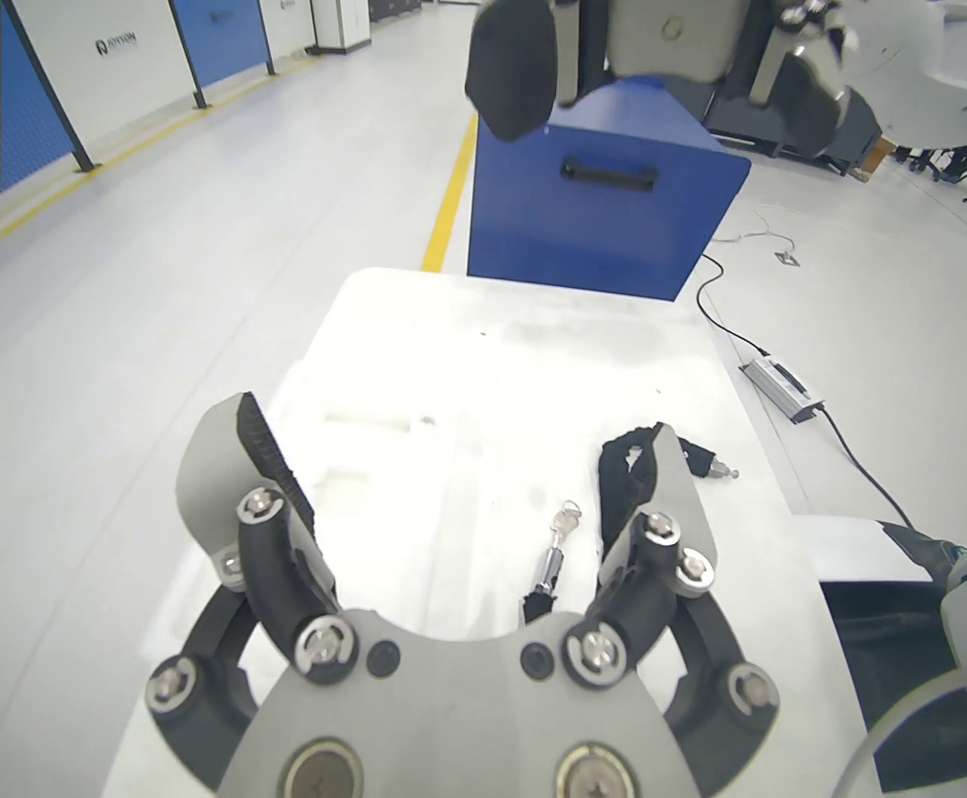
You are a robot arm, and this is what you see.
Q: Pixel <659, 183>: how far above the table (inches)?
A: 6.4 inches.
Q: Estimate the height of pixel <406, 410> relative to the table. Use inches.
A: 1.2 inches.
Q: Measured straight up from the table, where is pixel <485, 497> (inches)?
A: 0.0 inches.
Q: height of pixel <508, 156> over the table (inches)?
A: 6.6 inches.
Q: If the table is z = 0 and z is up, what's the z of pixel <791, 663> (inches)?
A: 0.0 inches.
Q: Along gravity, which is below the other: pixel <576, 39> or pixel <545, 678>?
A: Pixel <545, 678>.
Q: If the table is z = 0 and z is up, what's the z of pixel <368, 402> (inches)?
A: 1.3 inches.
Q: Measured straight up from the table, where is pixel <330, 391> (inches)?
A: 1.3 inches.
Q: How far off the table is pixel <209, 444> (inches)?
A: 10.8 inches.
